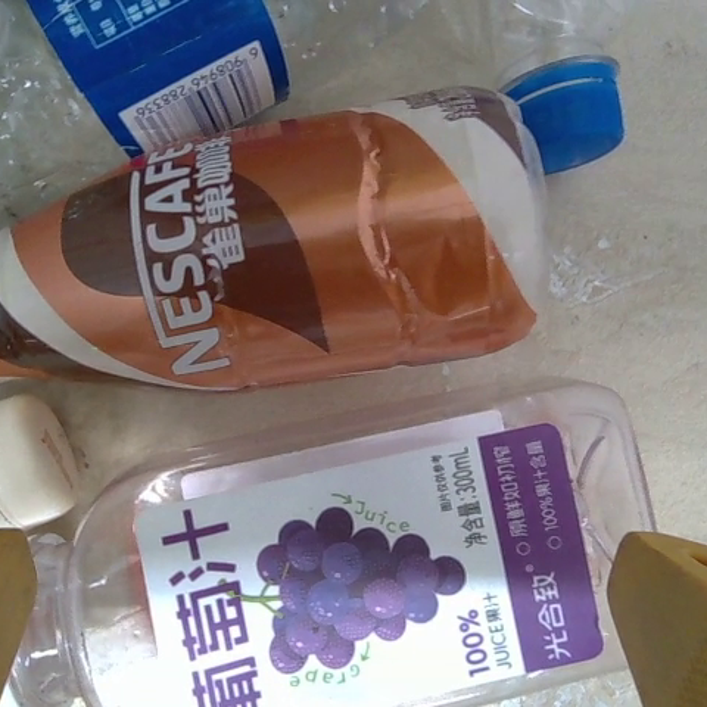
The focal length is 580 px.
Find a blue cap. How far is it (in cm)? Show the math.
Position in the image: (567, 99)
Edge pixels: (553, 62), (599, 156)
Size in the image = sqrt((599 - 553)^2 + (156 - 62)^2) = 105 px
True size: about 2.7 cm
Depth = focal length * true size / size in the image = 580 * 2.7 / 105 = 14.9 cm
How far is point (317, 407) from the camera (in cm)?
16.5
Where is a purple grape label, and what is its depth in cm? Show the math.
Position in the image: (525, 460)
Edge pixels: (518, 429), (566, 662)
Size in the image = sqrt((566 - 518)^2 + (662 - 429)^2) = 238 px
True size: about 5.0 cm
Depth = focal length * true size / size in the image = 580 * 5.0 / 238 = 12.2 cm
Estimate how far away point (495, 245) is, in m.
0.103
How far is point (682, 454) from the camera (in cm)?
16.8
